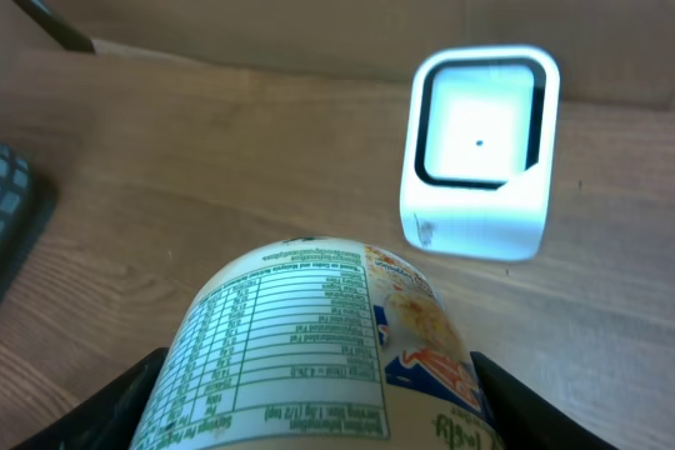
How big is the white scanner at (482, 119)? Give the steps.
True span ≈ 14.0 cm
Edges: (468, 255), (491, 46)
Apparent span = √((491 - 468)² + (255 - 46)²) = 210 px
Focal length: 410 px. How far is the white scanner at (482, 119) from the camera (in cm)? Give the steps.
Depth = focal length × true span / apparent span = 410 × 14.0 / 210 = 27.3 cm
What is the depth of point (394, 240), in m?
0.327
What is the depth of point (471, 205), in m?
0.253
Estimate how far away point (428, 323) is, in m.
0.079
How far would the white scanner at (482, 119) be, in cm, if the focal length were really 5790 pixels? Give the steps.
Depth = focal length × true span / apparent span = 5790 × 14.0 / 210 = 386.0 cm
